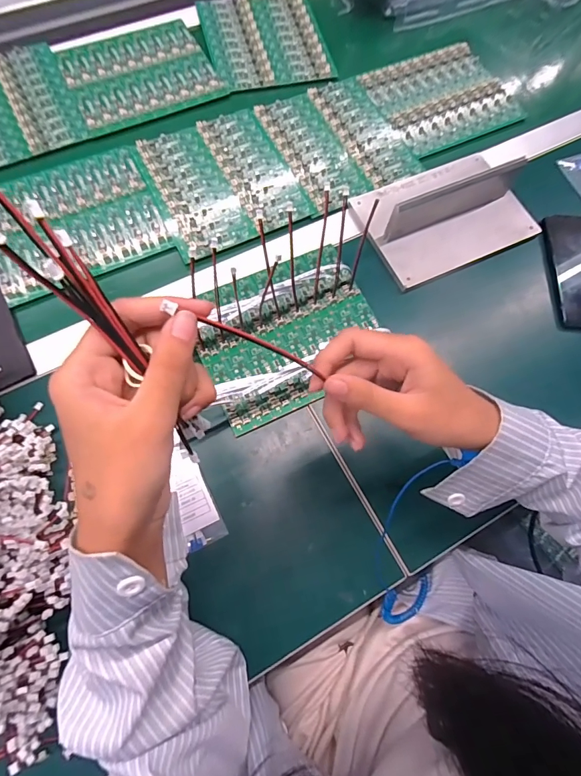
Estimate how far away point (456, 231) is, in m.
0.45
